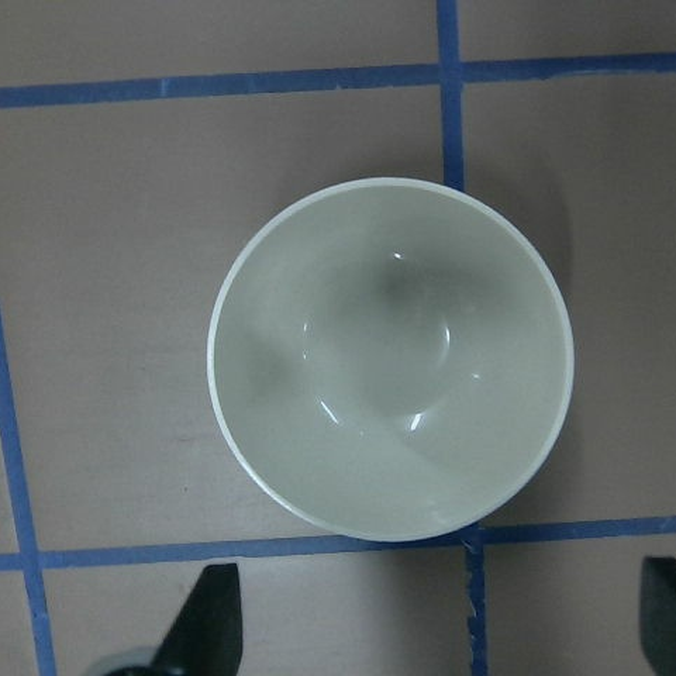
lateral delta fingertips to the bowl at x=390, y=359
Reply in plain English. Around 1.1 cm left.
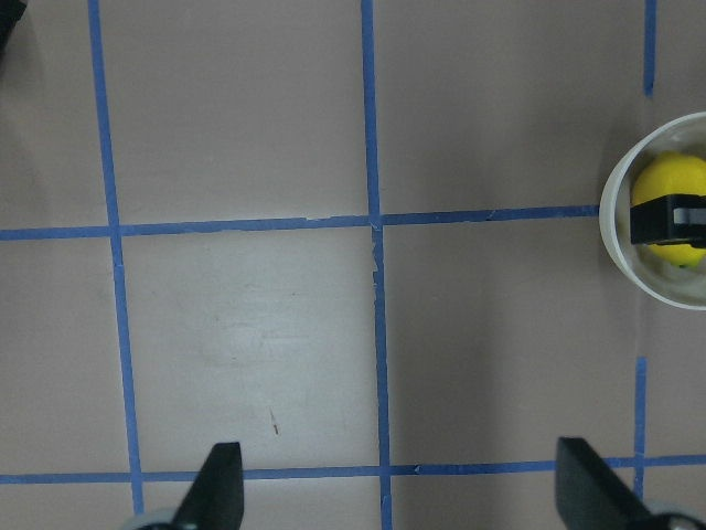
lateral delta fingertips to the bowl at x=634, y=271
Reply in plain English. Around 21.9 cm right.
